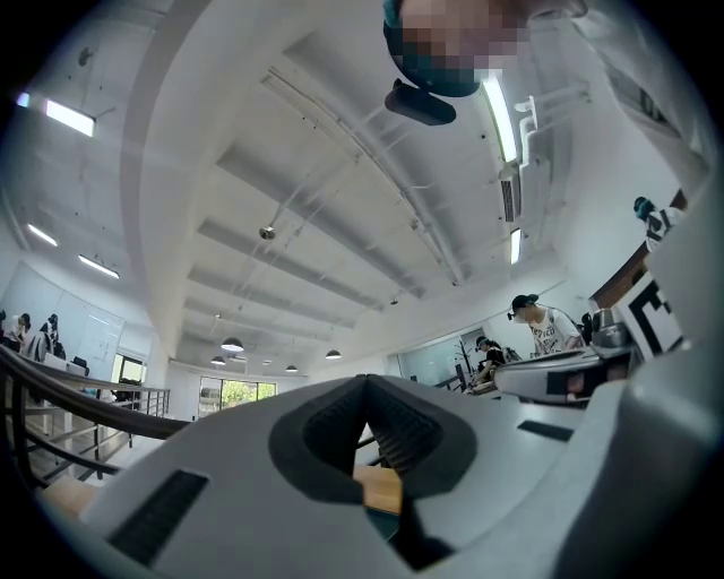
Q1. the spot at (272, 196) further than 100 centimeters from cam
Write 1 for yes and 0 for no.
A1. 1

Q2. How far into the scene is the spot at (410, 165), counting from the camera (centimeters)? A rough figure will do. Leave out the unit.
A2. 187

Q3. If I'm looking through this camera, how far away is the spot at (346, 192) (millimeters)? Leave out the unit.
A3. 2283

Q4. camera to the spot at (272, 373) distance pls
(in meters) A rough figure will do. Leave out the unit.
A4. 5.60

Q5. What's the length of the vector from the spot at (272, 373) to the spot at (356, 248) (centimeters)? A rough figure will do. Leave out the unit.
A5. 560

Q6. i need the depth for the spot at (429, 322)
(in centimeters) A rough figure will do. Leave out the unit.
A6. 490

